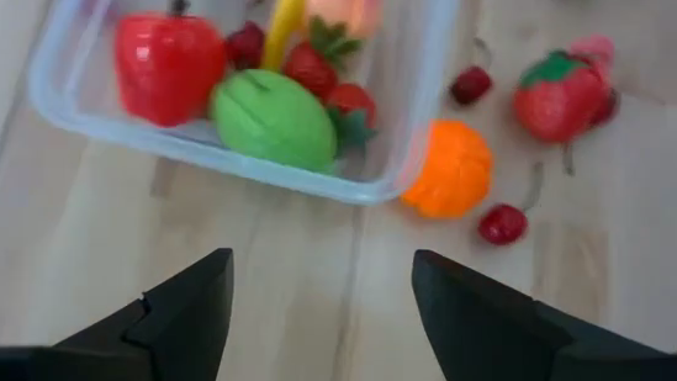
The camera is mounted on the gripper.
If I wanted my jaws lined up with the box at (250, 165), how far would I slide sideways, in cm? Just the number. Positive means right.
-2.6
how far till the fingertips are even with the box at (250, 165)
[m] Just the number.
0.061
